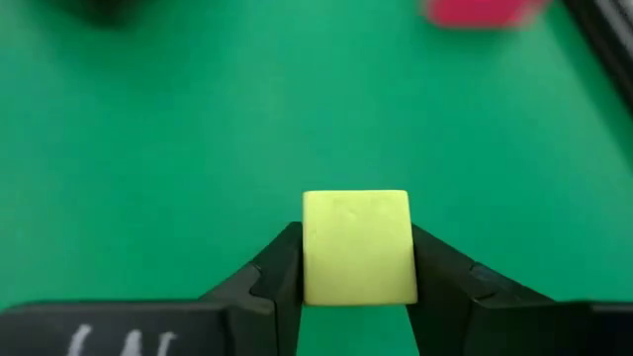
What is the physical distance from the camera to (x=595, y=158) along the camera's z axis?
0.19m

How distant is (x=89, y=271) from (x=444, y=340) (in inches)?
6.63

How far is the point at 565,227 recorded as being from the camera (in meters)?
0.17

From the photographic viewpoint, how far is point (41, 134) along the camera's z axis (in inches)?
7.05

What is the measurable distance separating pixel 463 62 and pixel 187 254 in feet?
0.66

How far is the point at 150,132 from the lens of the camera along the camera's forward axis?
182 mm

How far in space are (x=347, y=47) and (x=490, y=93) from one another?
0.307 feet

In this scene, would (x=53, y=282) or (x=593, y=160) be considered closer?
(x=53, y=282)

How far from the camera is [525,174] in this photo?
182mm

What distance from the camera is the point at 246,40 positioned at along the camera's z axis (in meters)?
0.20

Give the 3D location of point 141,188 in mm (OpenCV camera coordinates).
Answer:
(-96, 5, 173)

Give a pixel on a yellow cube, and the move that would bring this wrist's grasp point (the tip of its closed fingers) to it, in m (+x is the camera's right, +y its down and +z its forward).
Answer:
(358, 247), offset (0.000, -0.001, -0.026)

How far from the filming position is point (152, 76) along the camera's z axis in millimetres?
193

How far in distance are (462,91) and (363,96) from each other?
6.2 cm

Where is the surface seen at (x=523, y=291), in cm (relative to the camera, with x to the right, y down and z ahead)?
(3.9, 2.1, 6.0)

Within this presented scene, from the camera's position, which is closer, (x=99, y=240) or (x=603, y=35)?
(x=99, y=240)

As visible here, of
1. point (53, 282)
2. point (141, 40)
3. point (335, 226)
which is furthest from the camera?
point (141, 40)

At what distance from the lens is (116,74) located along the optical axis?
19.2cm
